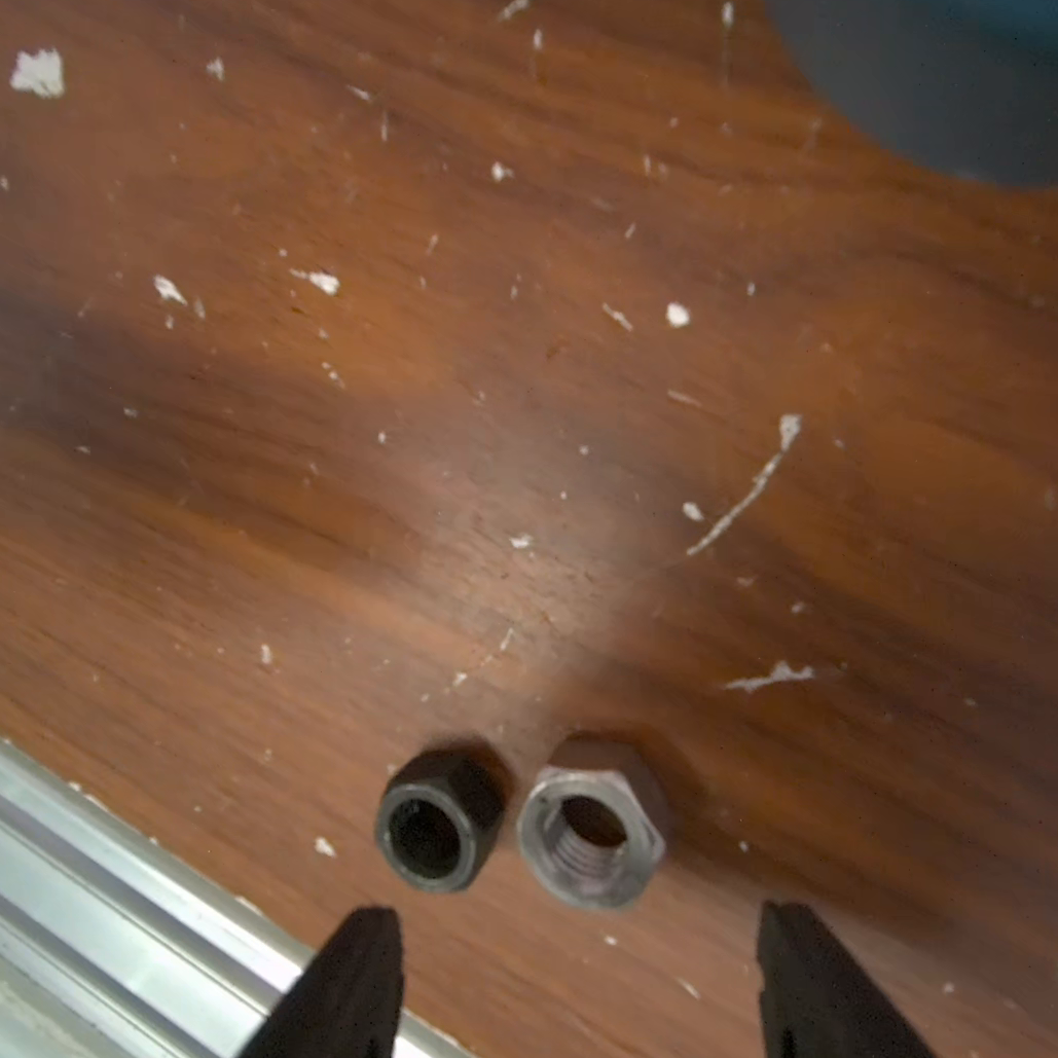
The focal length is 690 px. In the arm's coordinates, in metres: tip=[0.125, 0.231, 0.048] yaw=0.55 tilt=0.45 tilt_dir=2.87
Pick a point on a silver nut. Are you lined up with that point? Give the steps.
Silver nut: at (587, 837)
Where the gripper would land: (628, 858)
Gap right in the picture: about -0.009 m
Gap up in the picture: about -0.001 m
Picture right, in the arm's axes = (cos(yaw), sin(yaw)) = (cos(0.55), sin(0.55)) = (0.853, 0.523)
Picture up, in the arm's axes = (-sin(yaw), cos(yaw)) = (-0.523, 0.853)
Move = gap right * picture right + gap up * picture up = -0.009 * (0.853, 0.523) + (-0.001) * (-0.523, 0.853) = (-0.007, -0.006) m
New position = tip + move = (0.125, 0.231) + (-0.007, -0.006) = (0.118, 0.225) m
Length of the move = sqrt((-0.007)^2 + (-0.006)^2) = 0.009 m
Lined up (within 0.02 m)? 0.009 < 0.02, so yes
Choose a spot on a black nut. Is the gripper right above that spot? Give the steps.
Black nut: at (439, 832)
Where the gripper would land: (628, 858)
Gap right in the picture: about -0.038 m
Gap up in the picture: about -0.004 m
Picture right, in the arm's axes = (cos(yaw), sin(yaw)) = (cos(0.55), sin(0.55)) = (0.853, 0.523)
Picture up, in the arm's axes = (-sin(yaw), cos(yaw)) = (-0.523, 0.853)
Move = gap right * picture right + gap up * picture up = -0.038 * (0.853, 0.523) + (-0.004) * (-0.523, 0.853) = (-0.030, -0.023) m
New position = tip + move = (0.125, 0.231) + (-0.030, -0.023) = (0.095, 0.208) m
Length of the move = sqrt((-0.030)^2 + (-0.023)^2) = 0.038 m
Lined up (within 0.02 m)? 0.038 >= 0.02, so no
